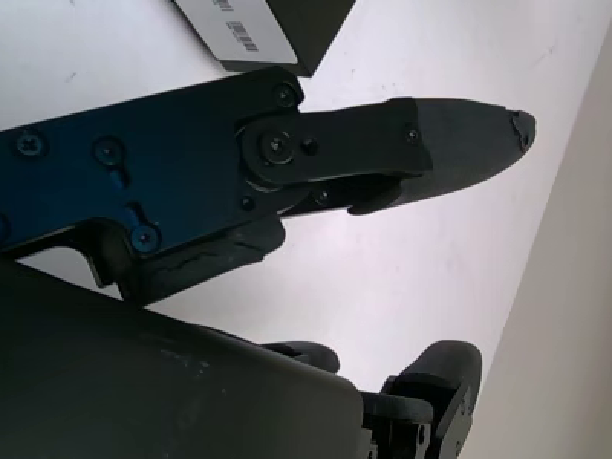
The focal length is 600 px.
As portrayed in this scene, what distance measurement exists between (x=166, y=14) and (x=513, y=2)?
14.72 inches

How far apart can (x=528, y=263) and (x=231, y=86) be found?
0.72 m

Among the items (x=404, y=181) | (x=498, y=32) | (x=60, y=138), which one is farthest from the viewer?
(x=498, y=32)

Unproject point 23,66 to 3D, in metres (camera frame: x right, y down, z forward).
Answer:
(-0.079, -0.046, 0.169)

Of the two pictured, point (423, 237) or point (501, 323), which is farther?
point (501, 323)

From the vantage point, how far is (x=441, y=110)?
0.348 feet

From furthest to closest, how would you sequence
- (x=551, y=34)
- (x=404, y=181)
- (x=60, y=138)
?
1. (x=551, y=34)
2. (x=404, y=181)
3. (x=60, y=138)

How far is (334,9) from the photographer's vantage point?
213 millimetres

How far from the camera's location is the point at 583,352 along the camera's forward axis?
0.76 m

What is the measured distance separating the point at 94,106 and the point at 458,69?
0.30 meters

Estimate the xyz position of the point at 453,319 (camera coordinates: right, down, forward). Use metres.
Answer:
(0.135, 0.082, 0.546)

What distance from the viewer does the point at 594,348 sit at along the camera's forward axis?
766mm

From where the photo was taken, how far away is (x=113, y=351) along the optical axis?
6.2 centimetres

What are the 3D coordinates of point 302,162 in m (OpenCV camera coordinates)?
(-0.001, -0.010, 0.091)

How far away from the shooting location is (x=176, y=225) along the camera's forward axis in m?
0.08

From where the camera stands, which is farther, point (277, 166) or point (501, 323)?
point (501, 323)

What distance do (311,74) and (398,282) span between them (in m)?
0.24

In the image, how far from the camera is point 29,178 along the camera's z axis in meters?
0.07

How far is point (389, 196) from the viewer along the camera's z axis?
4.23 inches

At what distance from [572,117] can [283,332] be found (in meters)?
0.61

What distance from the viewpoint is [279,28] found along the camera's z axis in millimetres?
191
